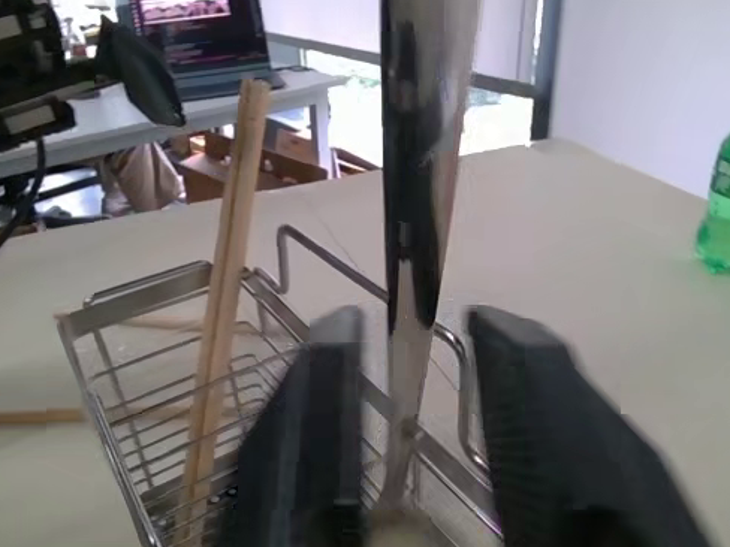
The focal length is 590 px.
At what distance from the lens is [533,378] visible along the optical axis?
76mm

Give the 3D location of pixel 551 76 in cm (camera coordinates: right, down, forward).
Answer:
(36.6, -38.7, 120.6)

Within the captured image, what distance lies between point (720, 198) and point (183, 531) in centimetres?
47.5

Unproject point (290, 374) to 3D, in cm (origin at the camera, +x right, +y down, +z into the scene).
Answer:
(-1.0, 1.3, 7.8)

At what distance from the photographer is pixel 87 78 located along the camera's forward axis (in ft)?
0.81

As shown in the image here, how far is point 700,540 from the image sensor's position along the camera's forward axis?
0.06m

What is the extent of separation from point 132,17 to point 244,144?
4.587 feet

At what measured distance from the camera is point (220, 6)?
1491 mm

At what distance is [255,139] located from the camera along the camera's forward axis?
25.1 cm

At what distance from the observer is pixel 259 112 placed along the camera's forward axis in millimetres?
252

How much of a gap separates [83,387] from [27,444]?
20.2 cm

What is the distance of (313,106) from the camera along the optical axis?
1.44m

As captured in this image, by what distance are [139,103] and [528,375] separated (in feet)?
0.64

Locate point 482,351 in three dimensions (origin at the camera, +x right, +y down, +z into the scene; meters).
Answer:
(0.016, 0.011, 0.084)

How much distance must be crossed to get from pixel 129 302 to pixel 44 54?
0.10 metres

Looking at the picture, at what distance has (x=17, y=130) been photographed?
238mm

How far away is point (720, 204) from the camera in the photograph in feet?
1.64
